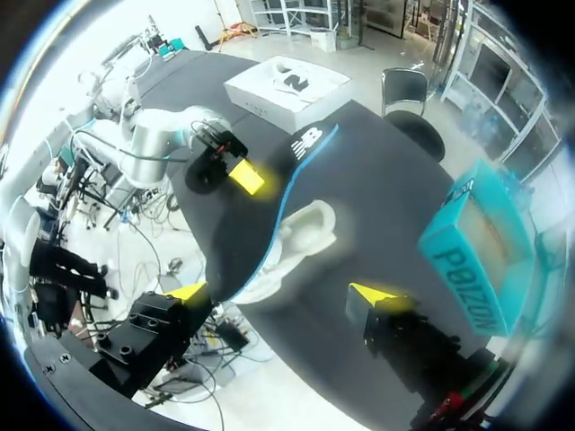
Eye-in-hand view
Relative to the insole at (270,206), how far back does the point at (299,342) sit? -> Around 16.5 cm, I think.
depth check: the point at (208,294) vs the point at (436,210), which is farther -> The more distant is the point at (436,210).
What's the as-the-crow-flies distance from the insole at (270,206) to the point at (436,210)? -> Estimated: 48.3 cm.
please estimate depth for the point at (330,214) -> About 34.7 cm from the camera.
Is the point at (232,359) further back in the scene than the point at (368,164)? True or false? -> True
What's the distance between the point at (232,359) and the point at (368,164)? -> Just about 119.6 cm.
